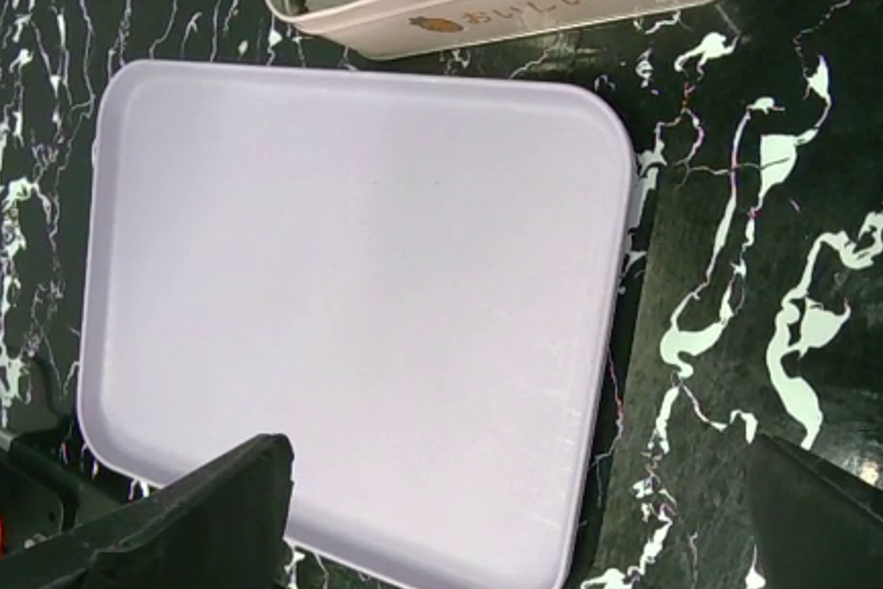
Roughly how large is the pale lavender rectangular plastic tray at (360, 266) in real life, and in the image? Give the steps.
Actual size ≈ 22.3 cm
Opposite edges: (303, 545), (378, 74)
Apparent size = √((378 − 303)² + (545 − 74)²) = 477 px
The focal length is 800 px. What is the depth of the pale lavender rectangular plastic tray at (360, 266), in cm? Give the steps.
Depth = focal length × actual size ÷ apparent size = 800 × 22.3 ÷ 477 = 37.4 cm
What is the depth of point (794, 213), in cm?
28.5
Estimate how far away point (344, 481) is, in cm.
38.1
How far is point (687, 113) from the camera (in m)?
0.300
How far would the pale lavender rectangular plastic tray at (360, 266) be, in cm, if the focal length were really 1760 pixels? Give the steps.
Depth = focal length × actual size ÷ apparent size = 1760 × 22.3 ÷ 477 = 82.3 cm
